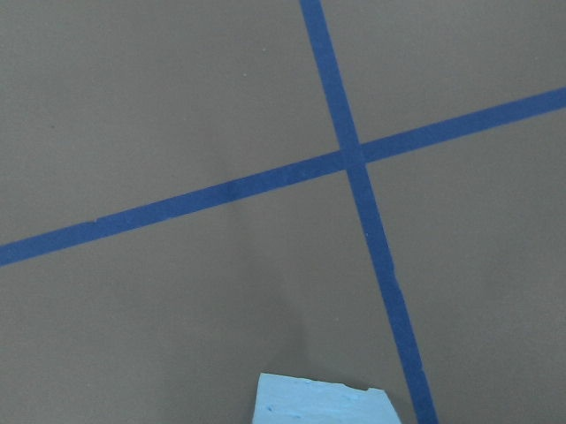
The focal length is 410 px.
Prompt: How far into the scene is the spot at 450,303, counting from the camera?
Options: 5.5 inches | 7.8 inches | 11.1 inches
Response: 7.8 inches

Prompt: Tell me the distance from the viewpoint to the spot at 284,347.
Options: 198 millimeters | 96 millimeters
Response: 198 millimeters

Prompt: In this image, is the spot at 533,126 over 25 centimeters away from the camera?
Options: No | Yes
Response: No

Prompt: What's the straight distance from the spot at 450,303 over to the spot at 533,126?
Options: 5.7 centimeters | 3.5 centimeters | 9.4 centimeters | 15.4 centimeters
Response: 9.4 centimeters

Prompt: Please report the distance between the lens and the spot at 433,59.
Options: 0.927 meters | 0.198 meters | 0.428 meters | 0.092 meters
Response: 0.198 meters

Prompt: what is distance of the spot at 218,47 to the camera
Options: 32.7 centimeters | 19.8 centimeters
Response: 19.8 centimeters

